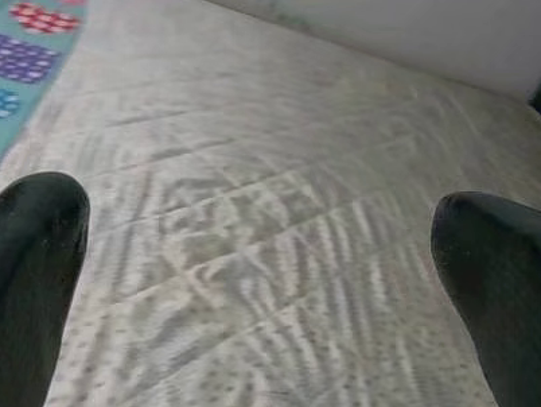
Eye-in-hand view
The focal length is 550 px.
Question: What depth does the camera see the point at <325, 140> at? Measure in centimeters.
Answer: About 96.7 cm.

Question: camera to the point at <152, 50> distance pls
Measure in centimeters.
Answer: About 100.5 cm.

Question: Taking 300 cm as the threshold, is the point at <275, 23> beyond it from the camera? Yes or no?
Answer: No.

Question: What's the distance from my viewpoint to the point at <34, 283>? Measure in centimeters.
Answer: About 7.3 cm.

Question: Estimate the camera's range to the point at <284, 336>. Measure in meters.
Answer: About 0.584 m.

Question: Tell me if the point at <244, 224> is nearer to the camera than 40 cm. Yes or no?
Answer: No.

